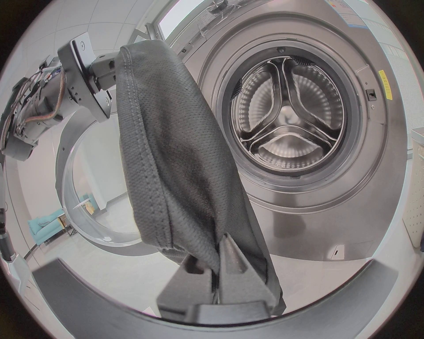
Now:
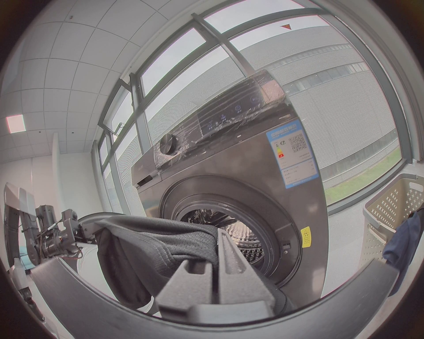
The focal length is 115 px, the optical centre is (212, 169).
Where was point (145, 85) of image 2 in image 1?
[164, 29]
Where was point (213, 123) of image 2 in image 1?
out of view
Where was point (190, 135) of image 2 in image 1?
out of view
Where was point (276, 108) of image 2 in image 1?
out of view
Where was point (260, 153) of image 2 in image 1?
out of view
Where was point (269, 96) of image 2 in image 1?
out of view
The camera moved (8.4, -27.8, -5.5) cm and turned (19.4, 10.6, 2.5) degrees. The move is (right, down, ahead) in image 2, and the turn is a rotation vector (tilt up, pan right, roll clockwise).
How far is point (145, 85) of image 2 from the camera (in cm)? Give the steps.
Match in image 1: (164, 29)
Lens distortion: too large to triangulate
Depth ≈ 144.4 cm
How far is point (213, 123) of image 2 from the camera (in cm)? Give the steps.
Match in image 1: out of view, so can't triangulate
Depth ≈ 23.3 cm
